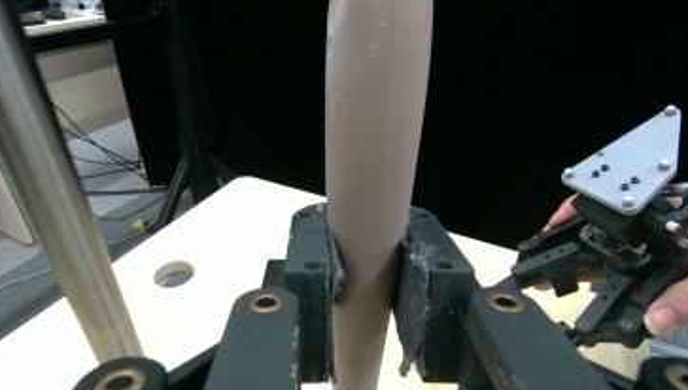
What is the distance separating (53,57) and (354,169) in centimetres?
169.1

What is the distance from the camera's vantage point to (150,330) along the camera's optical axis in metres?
0.42

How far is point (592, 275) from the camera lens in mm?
309

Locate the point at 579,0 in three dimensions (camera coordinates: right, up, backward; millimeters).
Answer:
(490, 404, -885)

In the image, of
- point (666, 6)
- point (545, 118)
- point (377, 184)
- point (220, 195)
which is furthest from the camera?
point (545, 118)

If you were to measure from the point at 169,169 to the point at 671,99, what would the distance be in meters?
1.49

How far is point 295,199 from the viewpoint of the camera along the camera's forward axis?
0.64 metres

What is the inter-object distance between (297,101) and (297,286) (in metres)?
1.25

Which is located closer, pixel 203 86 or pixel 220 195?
pixel 220 195

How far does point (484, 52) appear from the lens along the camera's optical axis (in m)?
1.00

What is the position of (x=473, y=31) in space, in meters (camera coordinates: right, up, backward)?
(0.306, 0.387, -0.996)

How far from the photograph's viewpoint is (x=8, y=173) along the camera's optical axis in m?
0.11

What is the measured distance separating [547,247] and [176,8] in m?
1.25

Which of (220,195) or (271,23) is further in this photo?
(271,23)

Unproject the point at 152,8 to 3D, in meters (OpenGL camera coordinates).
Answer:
(-0.578, 0.560, -1.222)

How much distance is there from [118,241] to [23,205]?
1572 millimetres

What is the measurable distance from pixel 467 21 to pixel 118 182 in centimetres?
159.1

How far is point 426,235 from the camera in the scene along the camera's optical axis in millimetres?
94

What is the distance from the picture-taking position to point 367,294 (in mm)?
100

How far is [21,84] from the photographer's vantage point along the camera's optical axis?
0.10 meters

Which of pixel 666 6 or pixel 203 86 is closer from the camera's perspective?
pixel 666 6

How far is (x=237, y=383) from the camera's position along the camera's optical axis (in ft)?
0.17

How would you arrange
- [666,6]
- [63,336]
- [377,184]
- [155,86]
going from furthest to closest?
[155,86]
[666,6]
[63,336]
[377,184]
